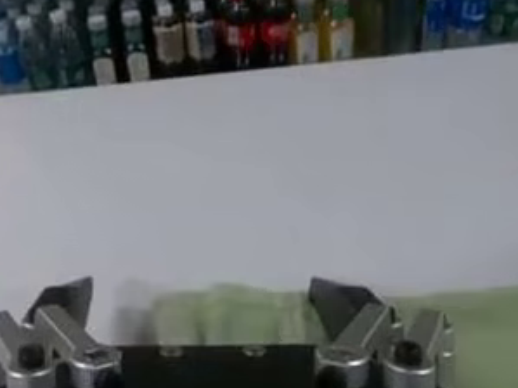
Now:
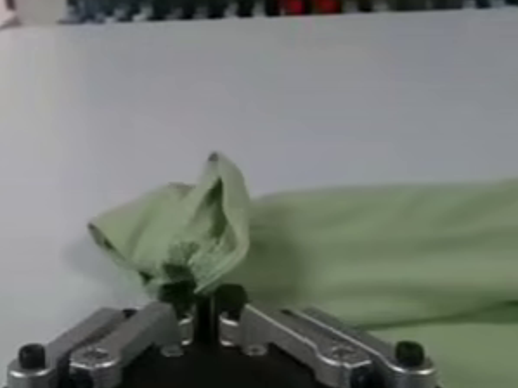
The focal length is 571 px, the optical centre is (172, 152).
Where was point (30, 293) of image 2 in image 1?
out of view
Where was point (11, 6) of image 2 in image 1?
out of view
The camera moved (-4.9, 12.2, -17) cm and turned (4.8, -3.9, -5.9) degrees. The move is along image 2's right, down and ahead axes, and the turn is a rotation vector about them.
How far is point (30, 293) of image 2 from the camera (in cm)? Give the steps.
Same point in image 1: out of view, so can't triangulate
Depth by eye ≈ 25.0 cm
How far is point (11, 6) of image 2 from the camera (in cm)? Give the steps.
Same point in image 1: out of view, so can't triangulate
Depth by eye ≈ 128.4 cm
